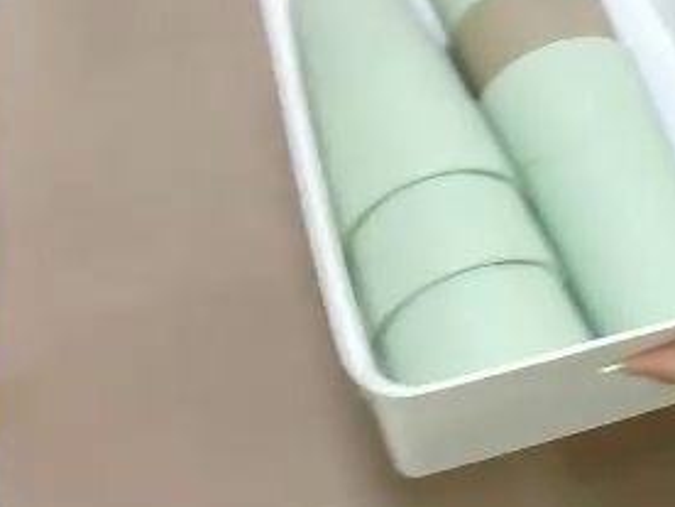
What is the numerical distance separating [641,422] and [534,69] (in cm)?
24.5

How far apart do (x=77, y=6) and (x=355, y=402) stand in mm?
489

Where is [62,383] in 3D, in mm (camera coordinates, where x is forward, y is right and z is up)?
(587, -193, -87)

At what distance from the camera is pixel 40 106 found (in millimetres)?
732

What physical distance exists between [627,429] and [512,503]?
0.296 ft

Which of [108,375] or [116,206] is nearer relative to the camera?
[108,375]

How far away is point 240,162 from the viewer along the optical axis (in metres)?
0.675

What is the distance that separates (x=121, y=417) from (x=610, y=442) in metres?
0.321

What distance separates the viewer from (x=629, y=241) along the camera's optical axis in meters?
0.384

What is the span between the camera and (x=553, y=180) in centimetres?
41.7

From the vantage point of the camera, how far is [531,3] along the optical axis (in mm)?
452

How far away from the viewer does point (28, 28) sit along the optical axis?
2.594 feet

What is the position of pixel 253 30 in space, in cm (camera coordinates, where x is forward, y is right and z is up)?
(75.7, -7.8, 19.5)

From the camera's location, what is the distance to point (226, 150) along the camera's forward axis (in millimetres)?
684

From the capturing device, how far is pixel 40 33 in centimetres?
78.5

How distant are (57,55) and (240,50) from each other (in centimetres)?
17.5

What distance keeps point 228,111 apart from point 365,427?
11.55 inches

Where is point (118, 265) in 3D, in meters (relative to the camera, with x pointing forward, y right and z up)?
(0.635, -0.162, -0.008)

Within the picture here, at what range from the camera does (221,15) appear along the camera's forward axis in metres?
0.771
